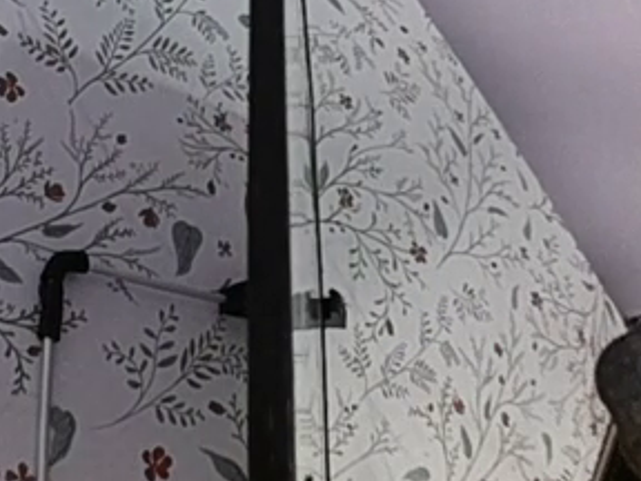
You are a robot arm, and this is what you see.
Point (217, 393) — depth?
Roughly 0.379 m from the viewpoint.

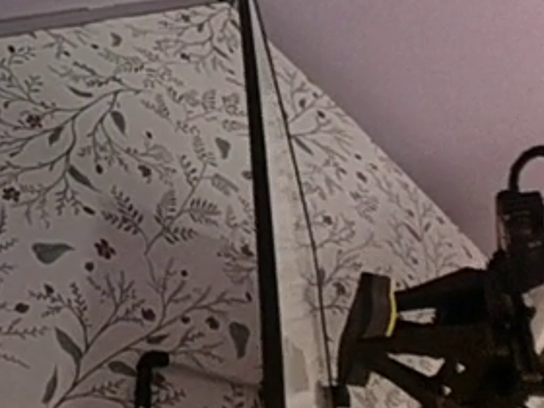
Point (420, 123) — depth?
Roughly 0.897 m from the viewpoint.

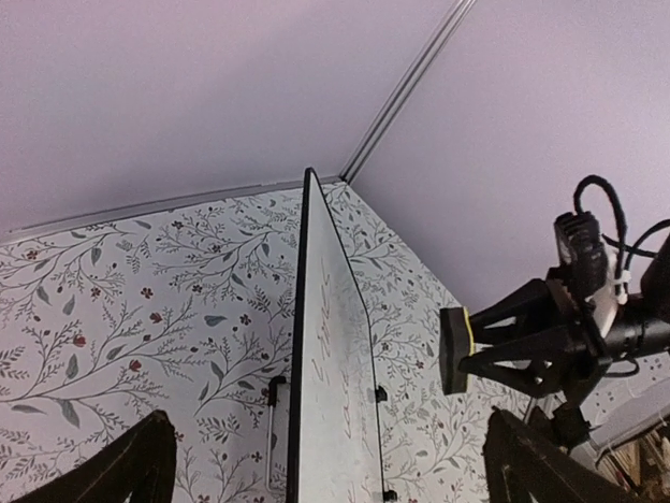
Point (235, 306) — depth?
Roughly 0.504 m from the viewpoint.

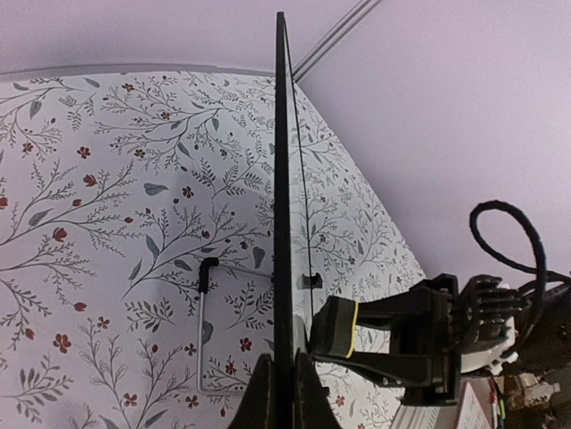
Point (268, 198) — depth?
Roughly 0.473 m from the viewpoint.

